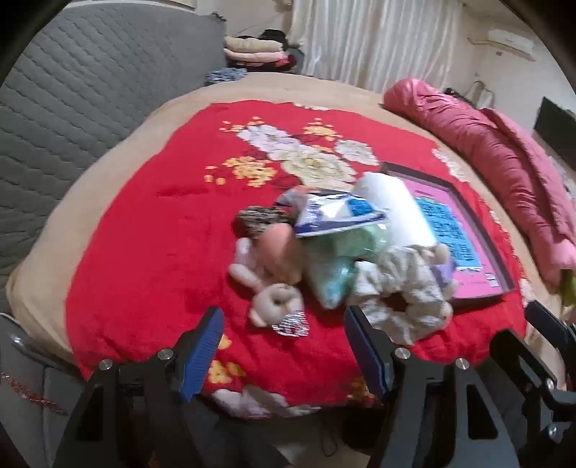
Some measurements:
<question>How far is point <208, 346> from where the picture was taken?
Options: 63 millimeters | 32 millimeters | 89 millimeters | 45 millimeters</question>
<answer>89 millimeters</answer>
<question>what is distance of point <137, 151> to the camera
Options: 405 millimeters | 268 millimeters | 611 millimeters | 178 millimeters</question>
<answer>405 millimeters</answer>
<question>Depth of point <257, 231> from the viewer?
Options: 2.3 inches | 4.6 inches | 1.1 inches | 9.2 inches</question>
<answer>9.2 inches</answer>
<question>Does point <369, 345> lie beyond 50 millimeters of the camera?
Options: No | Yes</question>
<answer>Yes</answer>
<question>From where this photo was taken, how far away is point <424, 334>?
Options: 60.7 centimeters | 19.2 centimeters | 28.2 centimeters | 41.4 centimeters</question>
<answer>19.2 centimeters</answer>
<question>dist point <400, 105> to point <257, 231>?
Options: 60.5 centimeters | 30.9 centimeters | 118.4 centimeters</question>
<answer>118.4 centimeters</answer>
